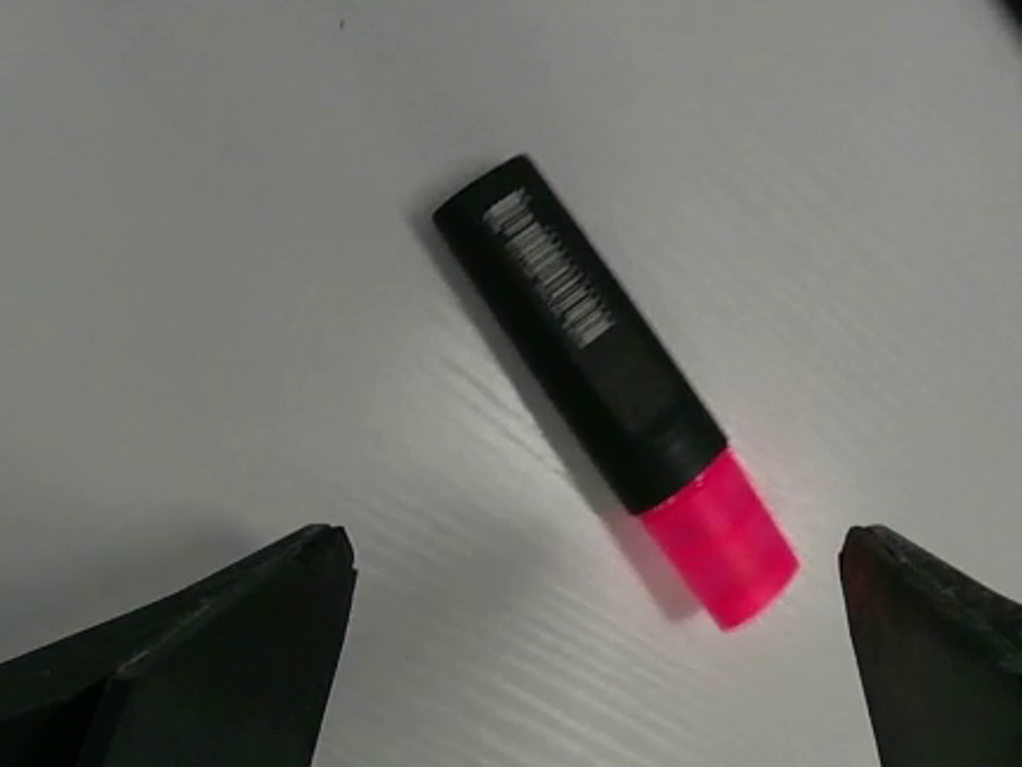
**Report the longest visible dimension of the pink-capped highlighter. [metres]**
about 0.103 meters

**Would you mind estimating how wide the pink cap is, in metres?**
about 0.023 meters

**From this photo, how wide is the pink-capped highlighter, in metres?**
about 0.024 meters

